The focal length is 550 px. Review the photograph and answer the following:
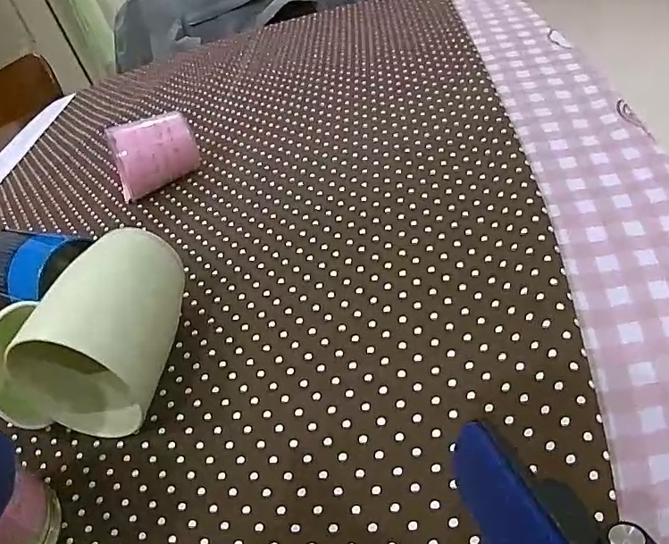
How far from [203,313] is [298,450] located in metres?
0.12

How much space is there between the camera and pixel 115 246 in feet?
0.94

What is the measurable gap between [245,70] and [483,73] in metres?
0.30

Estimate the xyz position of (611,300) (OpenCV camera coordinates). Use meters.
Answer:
(0.141, 0.014, 0.253)

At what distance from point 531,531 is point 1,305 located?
375 mm

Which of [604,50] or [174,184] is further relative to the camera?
[604,50]

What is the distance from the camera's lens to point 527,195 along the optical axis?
0.32m

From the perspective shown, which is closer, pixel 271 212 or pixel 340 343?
pixel 340 343

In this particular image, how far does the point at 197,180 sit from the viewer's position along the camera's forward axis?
1.483 feet

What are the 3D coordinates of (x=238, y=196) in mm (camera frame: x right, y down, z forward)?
(-72, -57, 413)

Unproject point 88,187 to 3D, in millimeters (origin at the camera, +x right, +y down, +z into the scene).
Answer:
(-245, -87, 513)

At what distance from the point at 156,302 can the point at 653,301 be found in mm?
256

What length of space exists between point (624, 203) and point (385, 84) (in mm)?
263

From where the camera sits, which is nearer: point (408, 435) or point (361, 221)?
point (408, 435)

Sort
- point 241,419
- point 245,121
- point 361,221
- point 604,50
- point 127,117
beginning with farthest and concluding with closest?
1. point 604,50
2. point 127,117
3. point 245,121
4. point 361,221
5. point 241,419

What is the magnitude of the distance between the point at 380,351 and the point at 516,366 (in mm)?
68

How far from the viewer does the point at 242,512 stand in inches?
8.80

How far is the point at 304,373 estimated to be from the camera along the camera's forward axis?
0.27 meters

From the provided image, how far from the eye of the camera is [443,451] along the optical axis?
222mm

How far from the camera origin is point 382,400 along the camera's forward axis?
0.25m

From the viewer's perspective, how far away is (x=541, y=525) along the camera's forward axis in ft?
0.26

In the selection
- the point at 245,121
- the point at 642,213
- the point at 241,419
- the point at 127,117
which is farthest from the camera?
the point at 127,117

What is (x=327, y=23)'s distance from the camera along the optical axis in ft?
2.21
